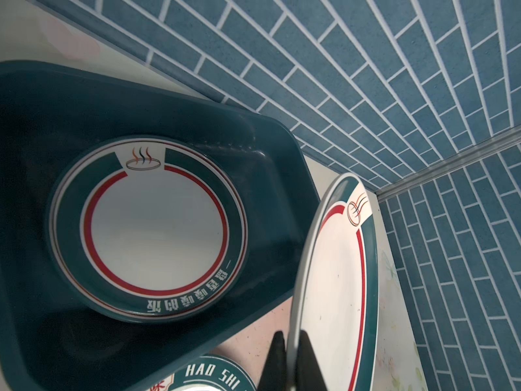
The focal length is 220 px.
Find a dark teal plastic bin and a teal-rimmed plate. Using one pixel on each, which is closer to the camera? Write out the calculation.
Dark teal plastic bin: at (55, 109), depth: about 19.9 cm
Teal-rimmed plate: at (148, 223), depth: about 24.3 cm
Depths: 19.9 < 24.3
Closer to the camera: dark teal plastic bin
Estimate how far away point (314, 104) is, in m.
0.446
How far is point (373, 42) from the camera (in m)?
0.350
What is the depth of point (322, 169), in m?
0.577
